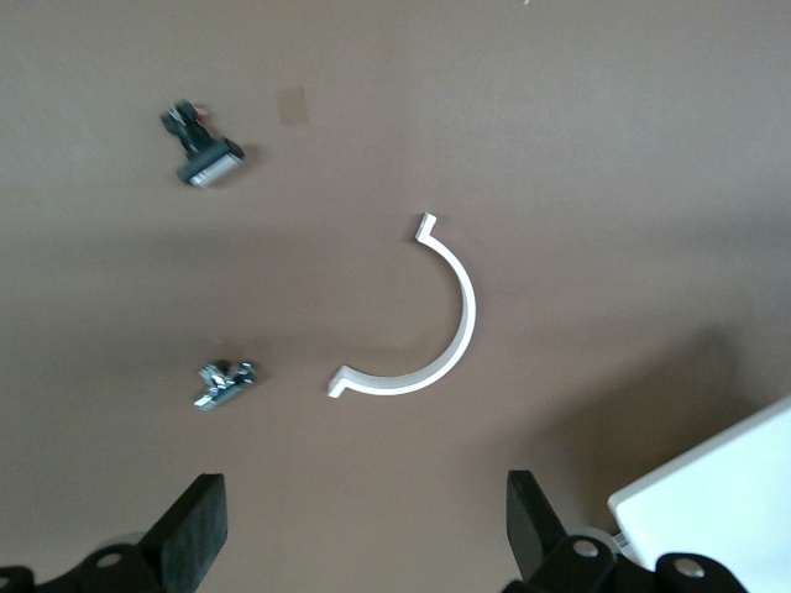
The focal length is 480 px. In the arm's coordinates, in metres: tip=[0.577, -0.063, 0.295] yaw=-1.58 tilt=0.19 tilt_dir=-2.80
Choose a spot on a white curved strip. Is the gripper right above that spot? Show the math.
White curved strip: at (347, 377)
Going straight down, the gripper lands at: (367, 287)
Gap right in the image ~ -0.021 m
Gap up in the image ~ -0.083 m
Image right, in the arm's axes = (cos(yaw), sin(yaw)) = (cos(-1.58), sin(-1.58)) = (-0.009, -1.000)
Image up, in the arm's axes = (-sin(yaw), cos(yaw)) = (1.000, -0.009)
Move = gap right * image right + gap up * image up = -0.021 * (-0.009, -1.000) + (-0.083) * (1.000, -0.009) = (-0.083, 0.022) m
Target = tip + move = (0.577, -0.063) + (-0.083, 0.022) = (0.494, -0.041) m
Length of the move = sqrt((-0.083)**2 + 0.022**2) = 0.086 m
Lined up (within 0.02 m)? 0.086 >= 0.02, so no
